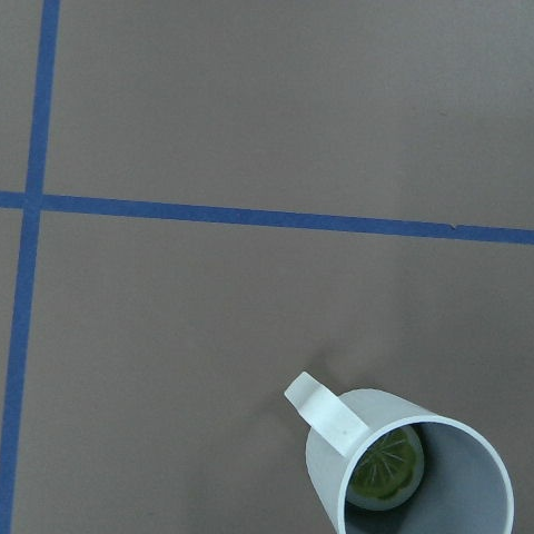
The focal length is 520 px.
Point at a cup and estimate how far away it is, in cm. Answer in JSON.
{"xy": [463, 495], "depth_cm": 27.6}
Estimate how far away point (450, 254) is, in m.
0.343
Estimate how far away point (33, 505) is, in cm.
29.9
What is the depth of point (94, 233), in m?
0.314
